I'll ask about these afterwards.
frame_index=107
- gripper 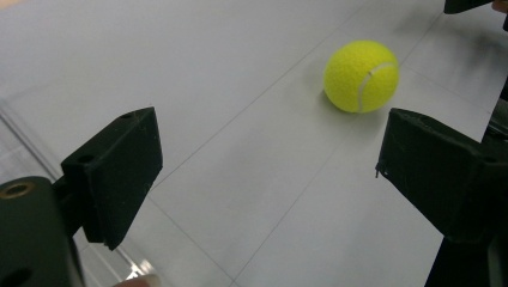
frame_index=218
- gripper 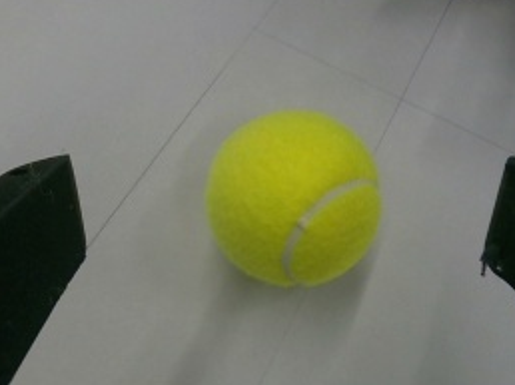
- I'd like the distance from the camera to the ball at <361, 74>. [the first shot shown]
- Looks like 216 millimeters.
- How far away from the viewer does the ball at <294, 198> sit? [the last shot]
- Close to 138 millimeters.
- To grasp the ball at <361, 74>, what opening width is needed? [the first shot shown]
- 62 millimeters
